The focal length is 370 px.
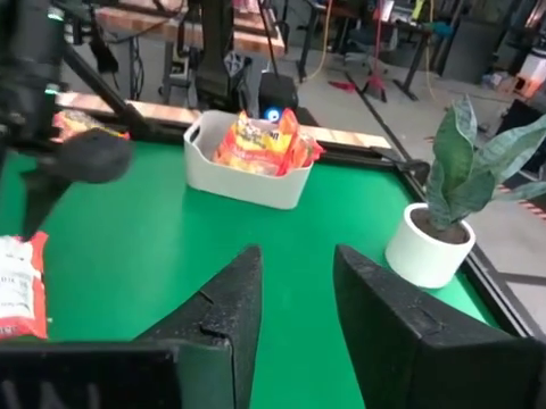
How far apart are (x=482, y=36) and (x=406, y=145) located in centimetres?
256.0

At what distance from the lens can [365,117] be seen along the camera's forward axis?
3.435 metres

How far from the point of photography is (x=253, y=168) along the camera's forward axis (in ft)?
1.823

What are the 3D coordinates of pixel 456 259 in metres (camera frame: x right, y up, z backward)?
(0.227, -0.068, -0.464)

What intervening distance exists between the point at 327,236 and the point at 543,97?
11.706 feet

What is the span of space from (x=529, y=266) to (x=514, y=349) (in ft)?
8.269

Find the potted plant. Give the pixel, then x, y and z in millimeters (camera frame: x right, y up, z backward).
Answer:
(453, 186), at (204, 20, -426)

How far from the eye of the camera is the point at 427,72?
4844mm

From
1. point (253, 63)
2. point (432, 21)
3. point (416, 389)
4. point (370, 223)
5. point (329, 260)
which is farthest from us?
point (432, 21)

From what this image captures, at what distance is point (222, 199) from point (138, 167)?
150mm

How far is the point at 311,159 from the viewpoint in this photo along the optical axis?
0.540 metres

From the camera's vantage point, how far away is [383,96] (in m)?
3.944

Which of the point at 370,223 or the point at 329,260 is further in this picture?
the point at 370,223

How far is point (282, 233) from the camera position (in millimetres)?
529

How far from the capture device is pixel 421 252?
46.6 cm

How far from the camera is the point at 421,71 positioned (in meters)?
4.873

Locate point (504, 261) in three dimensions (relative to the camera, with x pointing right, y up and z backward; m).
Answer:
(1.301, -0.323, -2.102)

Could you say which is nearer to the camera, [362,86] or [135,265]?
[135,265]
